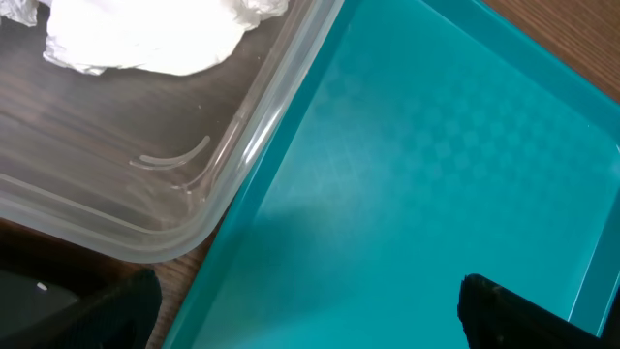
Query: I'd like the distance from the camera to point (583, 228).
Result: 0.259 meters
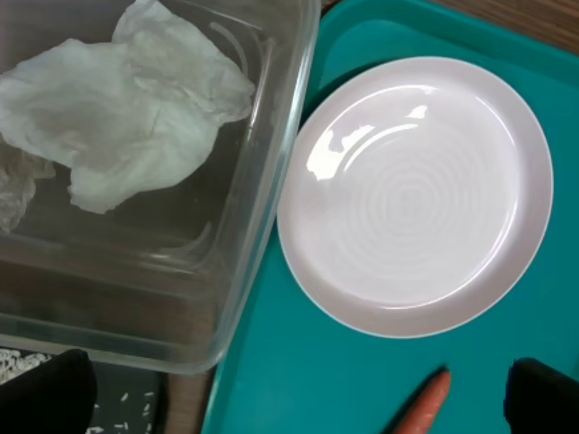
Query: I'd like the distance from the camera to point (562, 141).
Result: 0.298 meters
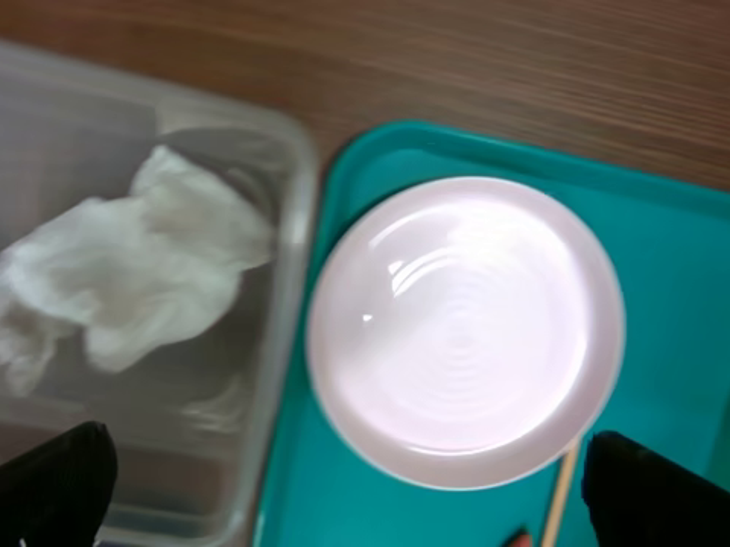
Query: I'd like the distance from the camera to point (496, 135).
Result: 0.301 meters
